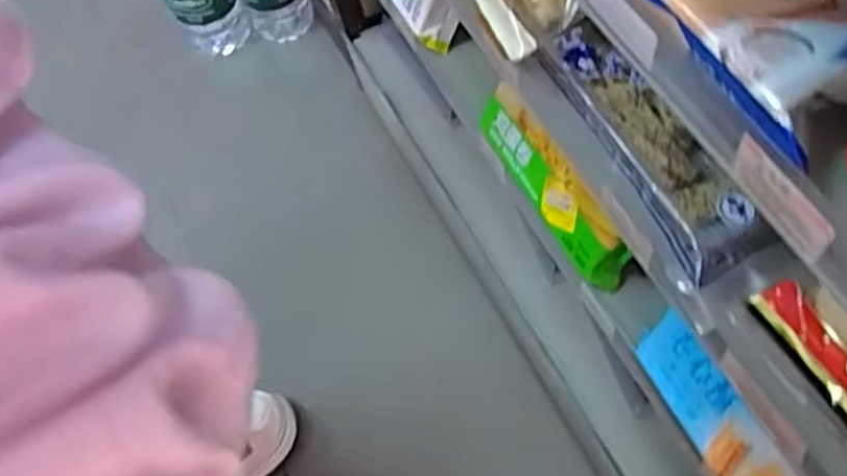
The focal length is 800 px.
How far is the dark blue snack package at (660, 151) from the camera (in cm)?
55.0
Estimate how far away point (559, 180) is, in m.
0.70
